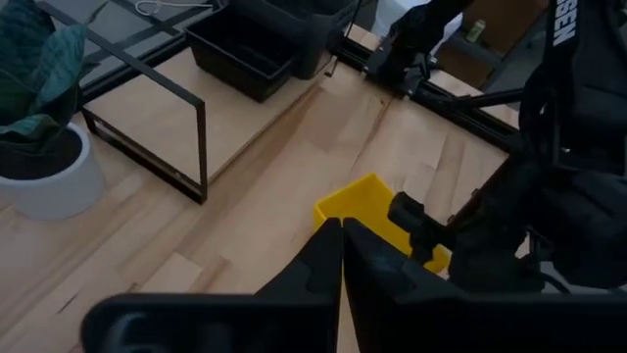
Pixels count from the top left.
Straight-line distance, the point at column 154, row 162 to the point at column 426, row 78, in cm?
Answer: 59.6 cm
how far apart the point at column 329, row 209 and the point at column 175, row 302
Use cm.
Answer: 40.5 cm
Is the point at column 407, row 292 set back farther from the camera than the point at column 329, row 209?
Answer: no
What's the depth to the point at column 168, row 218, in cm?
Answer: 41.1 cm
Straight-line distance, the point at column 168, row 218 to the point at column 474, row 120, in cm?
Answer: 66.3 cm
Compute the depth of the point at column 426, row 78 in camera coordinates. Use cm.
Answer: 72.5 cm
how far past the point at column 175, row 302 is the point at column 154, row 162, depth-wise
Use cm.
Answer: 39.0 cm
